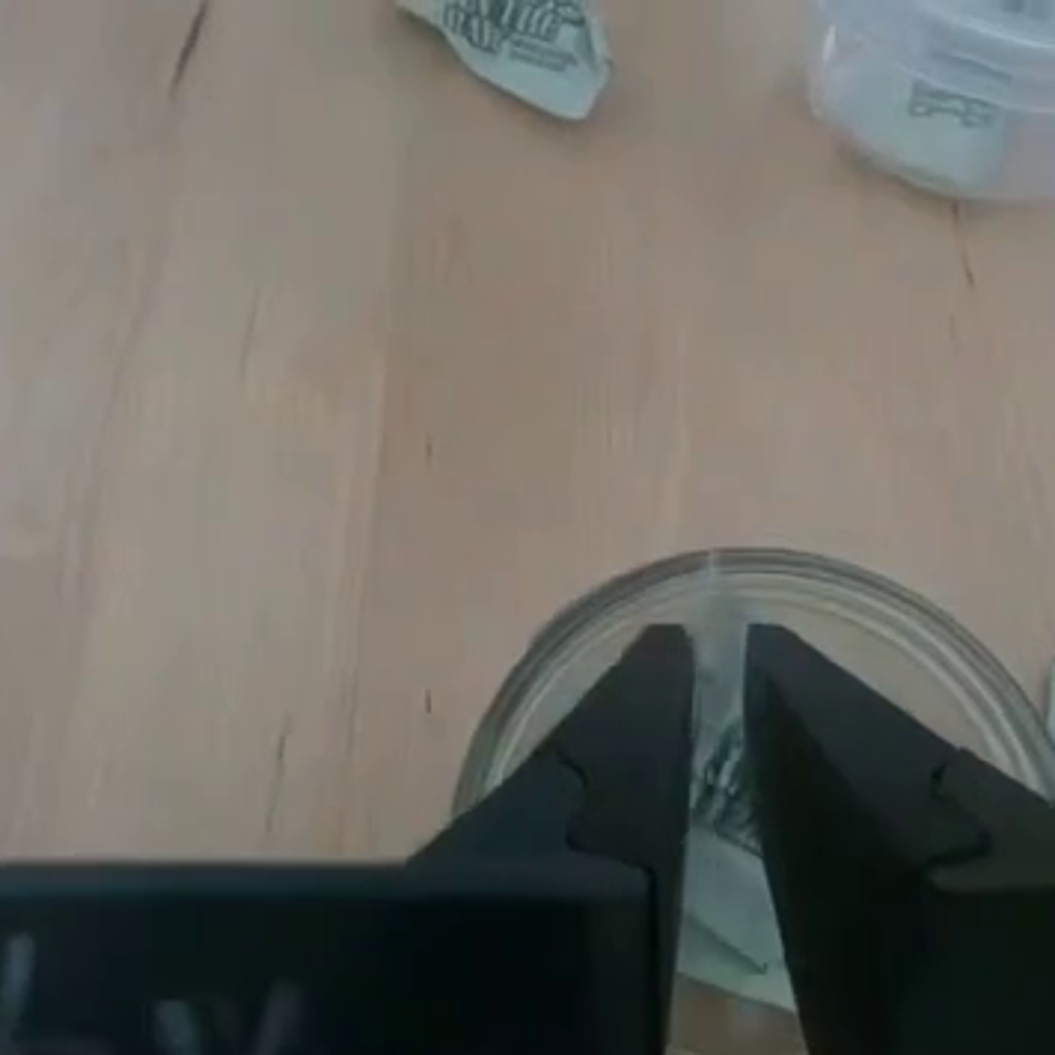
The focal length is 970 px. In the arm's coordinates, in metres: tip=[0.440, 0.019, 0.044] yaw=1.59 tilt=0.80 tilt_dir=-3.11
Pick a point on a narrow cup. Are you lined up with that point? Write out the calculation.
Narrow cup: at (979, 114)
Spot straight below the gripper: (688, 780)
Gap right in the picture ≈ 0.051 m
Gap up in the picture ≈ 0.106 m
Picture right, in the arm's axes = (cos(yaw), sin(yaw)) = (cos(1.59), sin(1.59)) = (-0.019, 1.000)
Picture up, in the arm's axes = (-sin(yaw), cos(yaw)) = (-1.000, -0.019)
Move = gap right × picture right + gap up × picture up = 0.051 × (-0.019, 1.000) + 0.106 × (-1.000, -0.019) = (-0.107, 0.049) m
Goal = tip + move = (0.440, 0.019) + (-0.107, 0.049) = (0.333, 0.068) m
Distance to move = √((-0.107)² + 0.049²) = 0.118 m
Lined up (within 0.02 m)? 0.118 ≥ 0.02, so no
